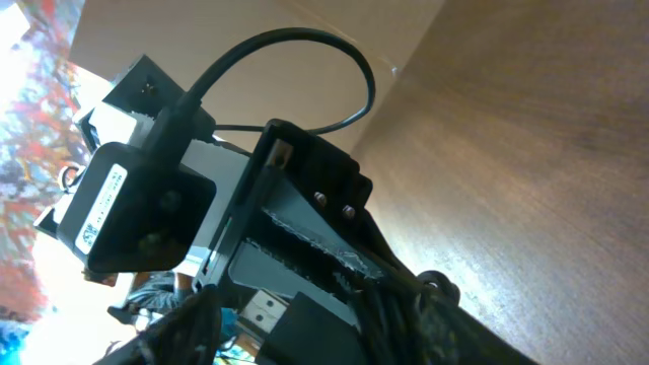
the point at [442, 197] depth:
0.466m
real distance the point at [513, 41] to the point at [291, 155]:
0.468m
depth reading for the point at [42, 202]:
2.190m
